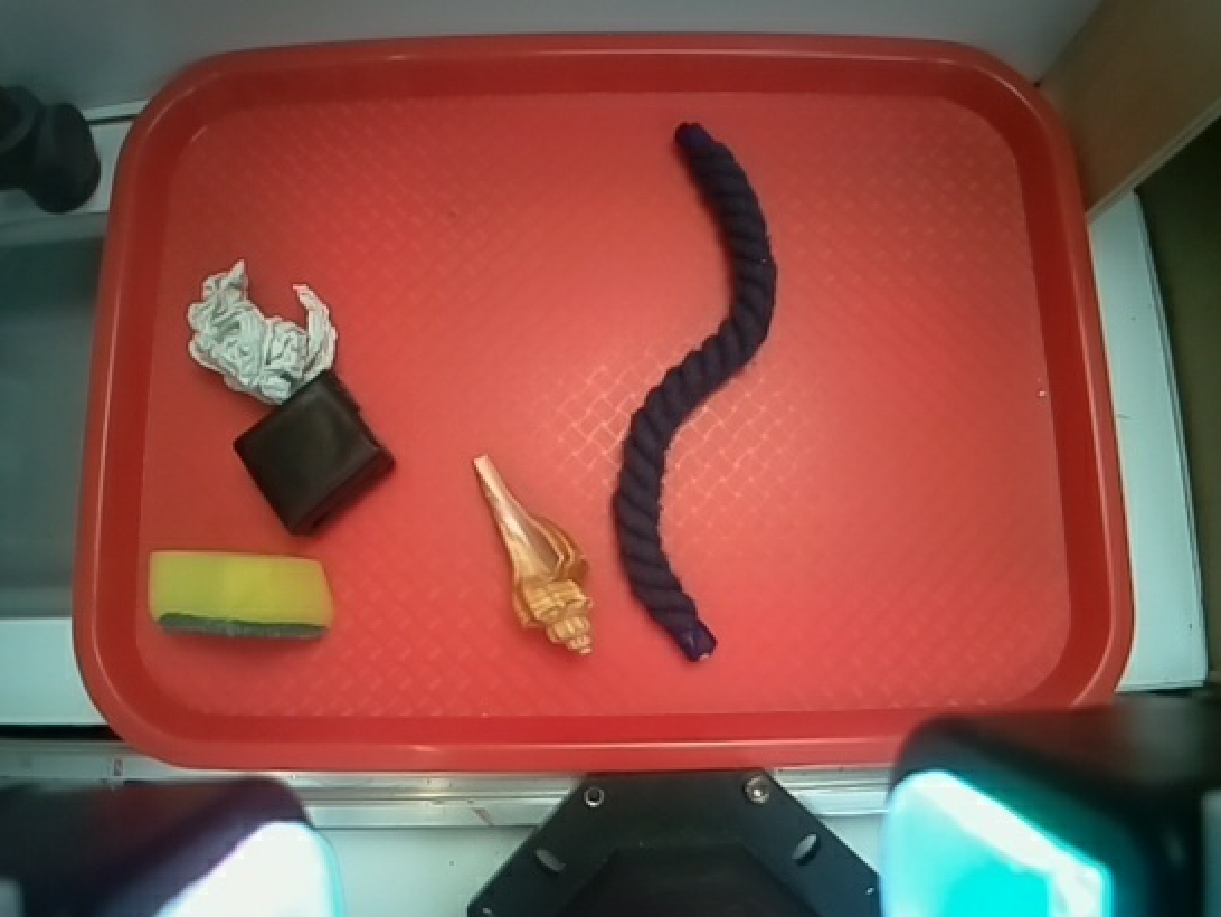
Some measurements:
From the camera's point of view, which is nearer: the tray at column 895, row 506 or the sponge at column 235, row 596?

sponge

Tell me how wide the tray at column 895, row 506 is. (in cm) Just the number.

40.5

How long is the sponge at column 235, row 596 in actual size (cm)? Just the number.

6.4

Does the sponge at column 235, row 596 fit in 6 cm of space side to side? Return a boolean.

true

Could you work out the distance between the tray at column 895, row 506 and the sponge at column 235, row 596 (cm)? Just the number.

24.7

